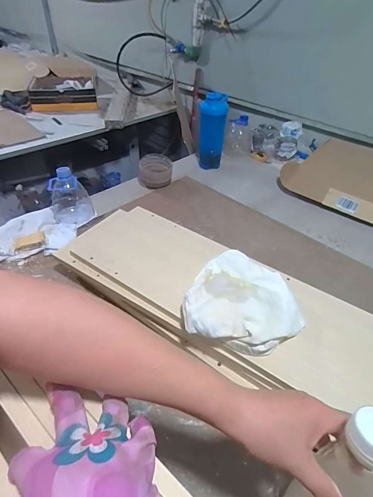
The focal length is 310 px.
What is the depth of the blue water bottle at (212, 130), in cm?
97.6
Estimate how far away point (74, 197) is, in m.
0.720
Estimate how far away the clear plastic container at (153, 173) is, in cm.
94.6
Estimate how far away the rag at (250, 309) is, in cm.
49.4
